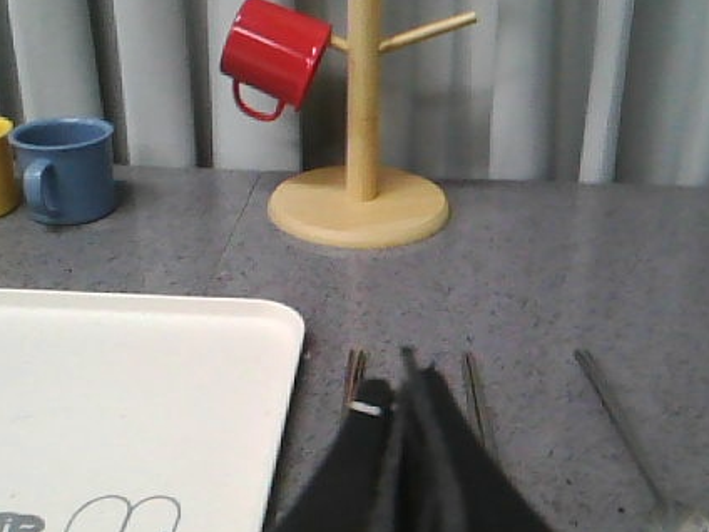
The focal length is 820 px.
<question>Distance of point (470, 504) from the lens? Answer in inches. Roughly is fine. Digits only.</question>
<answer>3</answer>
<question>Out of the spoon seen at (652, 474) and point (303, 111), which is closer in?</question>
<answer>spoon seen at (652, 474)</answer>
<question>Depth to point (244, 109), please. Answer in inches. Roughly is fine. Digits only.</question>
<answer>25</answer>
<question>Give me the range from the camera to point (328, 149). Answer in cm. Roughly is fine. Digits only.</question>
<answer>77</answer>
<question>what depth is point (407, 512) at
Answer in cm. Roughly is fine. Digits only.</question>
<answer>9</answer>
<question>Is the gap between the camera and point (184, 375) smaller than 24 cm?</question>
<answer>No.</answer>
